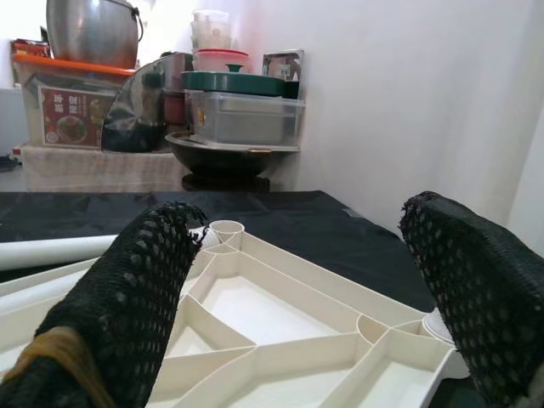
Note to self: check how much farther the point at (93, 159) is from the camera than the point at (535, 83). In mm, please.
601 millimetres
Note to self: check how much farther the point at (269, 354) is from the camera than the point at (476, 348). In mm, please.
198 millimetres
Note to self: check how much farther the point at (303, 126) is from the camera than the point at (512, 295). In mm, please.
903 millimetres
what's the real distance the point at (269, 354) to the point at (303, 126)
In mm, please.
776 millimetres
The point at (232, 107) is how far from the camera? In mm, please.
889 millimetres
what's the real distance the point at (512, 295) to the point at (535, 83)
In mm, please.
559 millimetres
